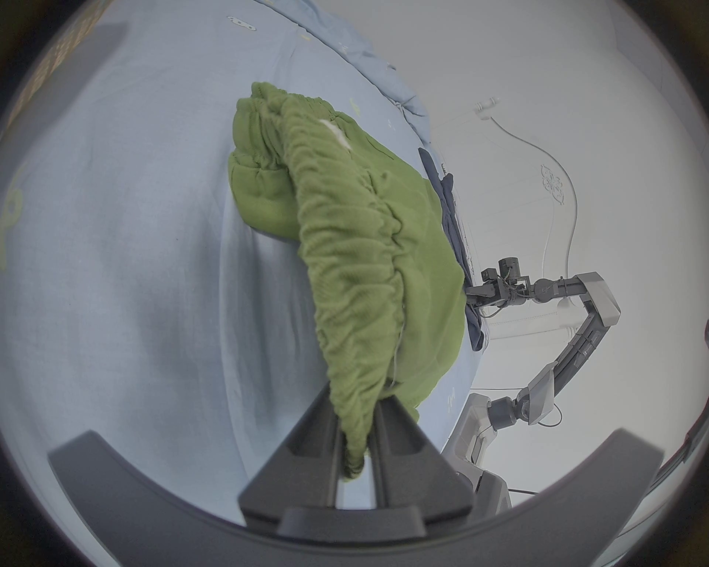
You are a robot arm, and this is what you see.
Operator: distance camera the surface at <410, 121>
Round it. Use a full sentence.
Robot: Measured from the camera, the surface at <410, 121> is 64 cm away.
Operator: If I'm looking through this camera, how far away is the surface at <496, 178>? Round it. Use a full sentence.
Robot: Looking through the camera, the surface at <496, 178> is about 78 cm away.
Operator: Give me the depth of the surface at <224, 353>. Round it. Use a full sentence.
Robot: The z-distance from the camera to the surface at <224, 353> is 8 cm.
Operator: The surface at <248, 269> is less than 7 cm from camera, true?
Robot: no
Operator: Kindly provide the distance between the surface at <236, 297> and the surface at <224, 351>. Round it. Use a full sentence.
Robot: The distance separating the surface at <236, 297> and the surface at <224, 351> is roughly 3 cm.
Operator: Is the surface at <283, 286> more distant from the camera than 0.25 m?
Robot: no
